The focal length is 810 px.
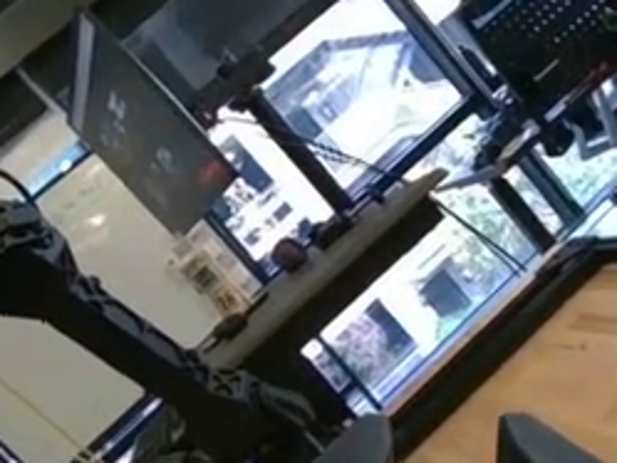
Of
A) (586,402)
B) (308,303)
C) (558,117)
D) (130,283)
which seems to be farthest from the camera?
(130,283)

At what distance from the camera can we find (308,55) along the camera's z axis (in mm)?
3569

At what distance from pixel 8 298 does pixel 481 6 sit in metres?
2.061

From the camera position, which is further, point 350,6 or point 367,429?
point 350,6

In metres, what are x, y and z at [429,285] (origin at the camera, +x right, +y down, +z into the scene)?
(0.506, 0.227, 3.285)

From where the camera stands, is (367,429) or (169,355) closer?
(367,429)

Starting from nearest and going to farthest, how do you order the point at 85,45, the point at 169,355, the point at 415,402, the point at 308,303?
1. the point at 169,355
2. the point at 415,402
3. the point at 308,303
4. the point at 85,45

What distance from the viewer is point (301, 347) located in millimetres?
1172

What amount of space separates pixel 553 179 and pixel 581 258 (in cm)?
291.5

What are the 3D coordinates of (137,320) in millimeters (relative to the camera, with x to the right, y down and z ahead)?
(-145, 78, 701)

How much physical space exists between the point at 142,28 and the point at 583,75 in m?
1.852

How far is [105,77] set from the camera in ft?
4.375

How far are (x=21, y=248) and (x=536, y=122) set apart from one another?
2.165 metres

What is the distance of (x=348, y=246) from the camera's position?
129.0 cm

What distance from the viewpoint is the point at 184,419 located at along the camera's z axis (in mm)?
714

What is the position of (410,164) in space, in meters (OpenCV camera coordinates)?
(0.459, -0.291, 3.589)

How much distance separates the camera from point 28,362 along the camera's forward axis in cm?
315.0

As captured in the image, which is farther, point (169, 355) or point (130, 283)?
point (130, 283)

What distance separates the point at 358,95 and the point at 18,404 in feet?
6.205

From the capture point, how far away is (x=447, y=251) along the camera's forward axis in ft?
10.806

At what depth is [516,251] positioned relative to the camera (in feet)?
10.887

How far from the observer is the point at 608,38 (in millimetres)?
2495

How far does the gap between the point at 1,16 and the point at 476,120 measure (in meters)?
2.007
